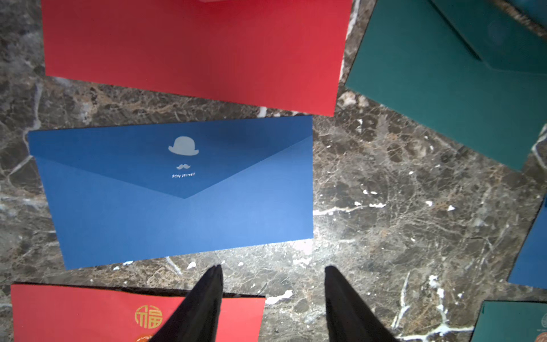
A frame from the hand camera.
(1) Is the green envelope at (451, 63) positioned less than 30 centimeters from the arm's fingertips? True or false?
Solution: true
(2) Is the red envelope at (259, 52) positioned less than 20 centimeters from the arm's fingertips? True or false?
Solution: true
(3) Is the blue envelope at (169, 189) positioned less than 6 centimeters from the arm's fingertips? True or false?
Solution: false
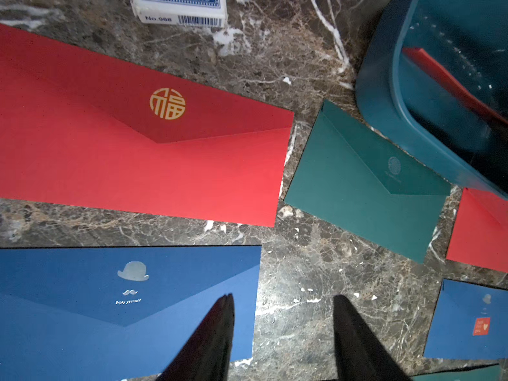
(4) Is the navy blue paper envelope at (474, 325) positioned less than 24 centimeters from the arm's fingertips? True or false?
Solution: false
(5) Is the red envelope at (102, 133) positioned less than 10 centimeters from the arm's fingertips? True or false?
Solution: false
(6) Is the green envelope at (366, 188) positioned less than 25 centimeters from the arm's fingertips? True or false?
Solution: true
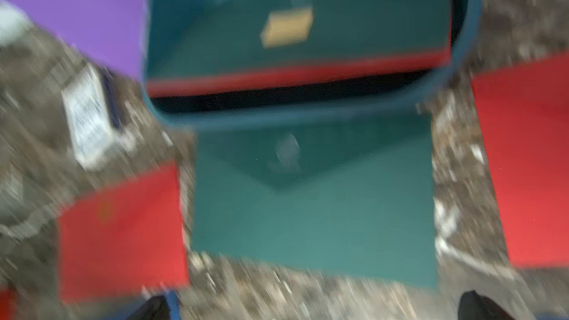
(7) Is the green envelope at (317, 197) positioned less than 6 centimeters from the arm's fingertips? True or false?
Solution: false
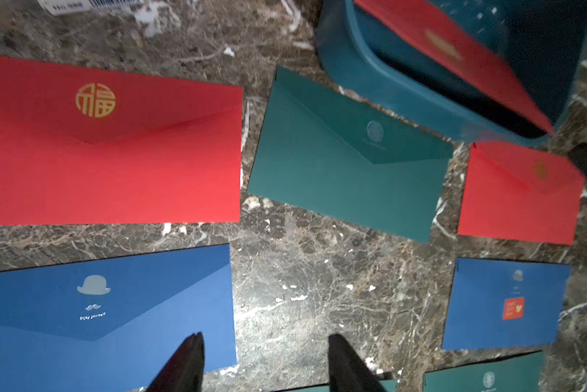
(8) Is the red envelope at (47, 143) positioned less than 11 centimeters from the arm's fingertips? True or false?
Solution: false
